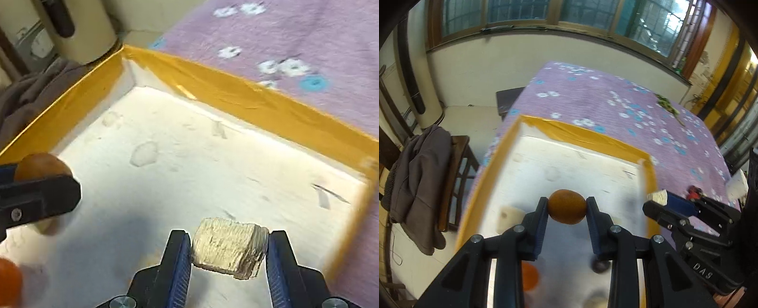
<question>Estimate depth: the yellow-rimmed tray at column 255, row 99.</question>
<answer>22.5 cm</answer>
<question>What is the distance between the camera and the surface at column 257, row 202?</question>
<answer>21.0 cm</answer>
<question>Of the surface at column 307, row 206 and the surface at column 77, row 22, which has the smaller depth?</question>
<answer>The surface at column 307, row 206</answer>
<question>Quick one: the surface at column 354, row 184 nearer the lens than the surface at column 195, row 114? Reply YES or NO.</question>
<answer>YES</answer>
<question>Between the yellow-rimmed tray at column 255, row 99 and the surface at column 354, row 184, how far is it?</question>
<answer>8.5 cm</answer>
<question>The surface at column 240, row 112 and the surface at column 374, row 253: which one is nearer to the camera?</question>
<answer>The surface at column 374, row 253</answer>
